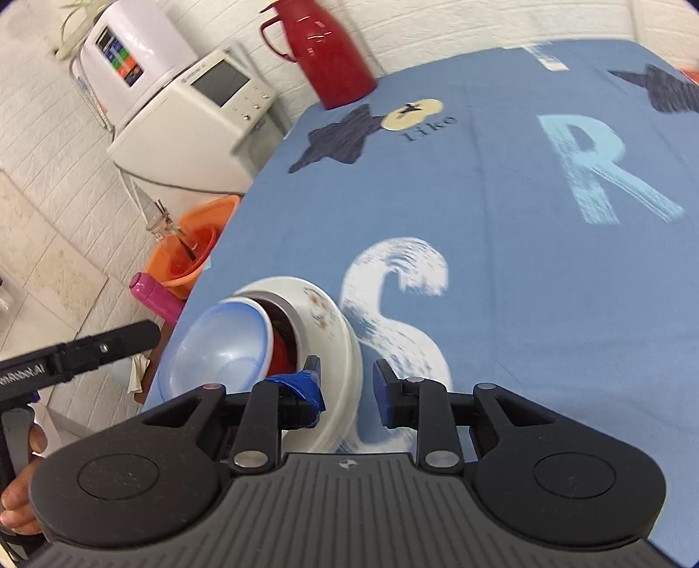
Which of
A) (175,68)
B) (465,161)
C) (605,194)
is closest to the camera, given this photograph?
(605,194)

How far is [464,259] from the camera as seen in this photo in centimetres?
27.1

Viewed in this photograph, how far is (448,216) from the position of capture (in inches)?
12.18

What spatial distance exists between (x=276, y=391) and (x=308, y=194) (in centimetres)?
41.2

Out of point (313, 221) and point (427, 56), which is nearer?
point (313, 221)

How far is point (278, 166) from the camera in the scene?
58.7 cm

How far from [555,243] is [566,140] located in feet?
0.534

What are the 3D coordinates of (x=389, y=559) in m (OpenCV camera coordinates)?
(0.006, 0.039, 0.033)

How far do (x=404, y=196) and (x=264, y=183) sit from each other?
0.319 m

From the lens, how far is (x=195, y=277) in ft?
2.153

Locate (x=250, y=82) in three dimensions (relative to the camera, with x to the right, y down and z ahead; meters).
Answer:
(-0.251, -0.512, 0.687)

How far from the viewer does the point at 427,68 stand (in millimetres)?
591

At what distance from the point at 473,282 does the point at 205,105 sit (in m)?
0.656

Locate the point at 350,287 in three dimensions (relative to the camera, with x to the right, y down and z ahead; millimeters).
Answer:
(1, 2, 317)

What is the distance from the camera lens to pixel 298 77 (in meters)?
0.720

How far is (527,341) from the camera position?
8.06 inches

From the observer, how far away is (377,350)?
10.33 inches

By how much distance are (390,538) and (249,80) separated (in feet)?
2.934

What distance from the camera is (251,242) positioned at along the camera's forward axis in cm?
45.9

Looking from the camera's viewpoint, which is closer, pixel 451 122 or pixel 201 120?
pixel 451 122

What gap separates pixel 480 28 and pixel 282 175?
1.815ft

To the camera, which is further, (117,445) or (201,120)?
(201,120)

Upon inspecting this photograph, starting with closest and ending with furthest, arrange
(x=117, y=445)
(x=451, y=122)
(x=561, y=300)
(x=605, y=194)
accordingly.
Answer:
(x=117, y=445)
(x=561, y=300)
(x=605, y=194)
(x=451, y=122)
